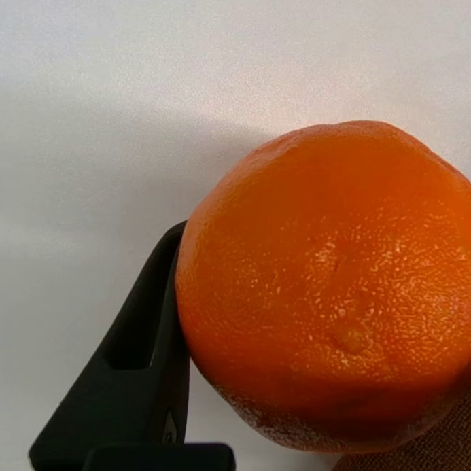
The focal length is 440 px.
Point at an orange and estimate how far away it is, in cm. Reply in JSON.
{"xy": [343, 266], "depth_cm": 7.3}
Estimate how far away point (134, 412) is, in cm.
7.0
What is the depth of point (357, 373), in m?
0.073
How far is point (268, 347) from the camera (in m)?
0.074
